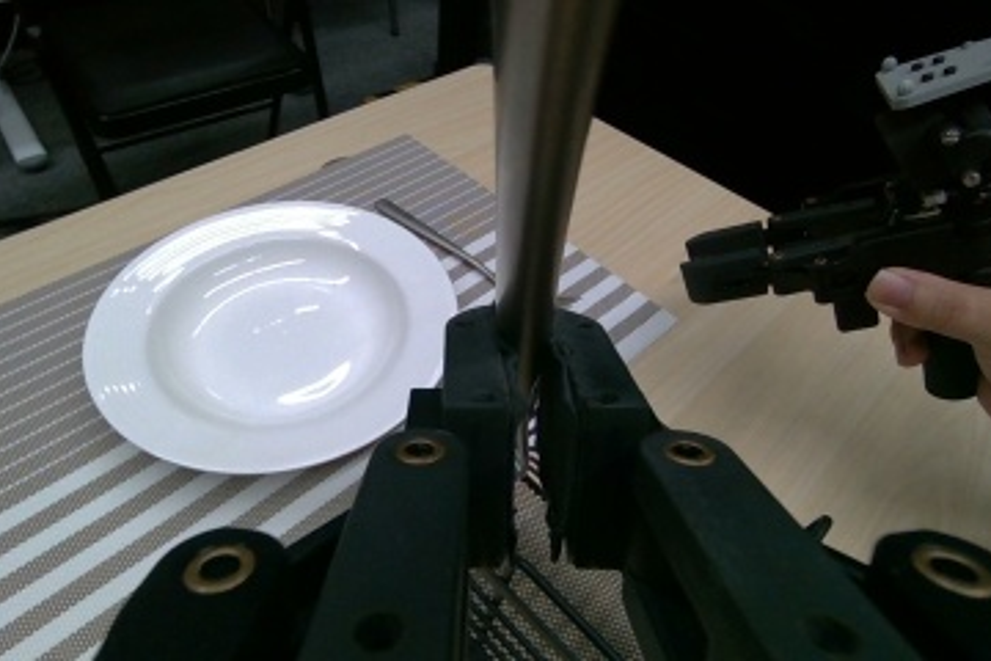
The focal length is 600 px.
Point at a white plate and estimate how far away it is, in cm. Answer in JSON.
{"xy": [262, 348], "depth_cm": 37.0}
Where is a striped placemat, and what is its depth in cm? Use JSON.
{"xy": [39, 516], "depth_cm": 29.8}
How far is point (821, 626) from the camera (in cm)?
4.8
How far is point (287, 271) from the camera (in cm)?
40.8
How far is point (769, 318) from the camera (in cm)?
42.9
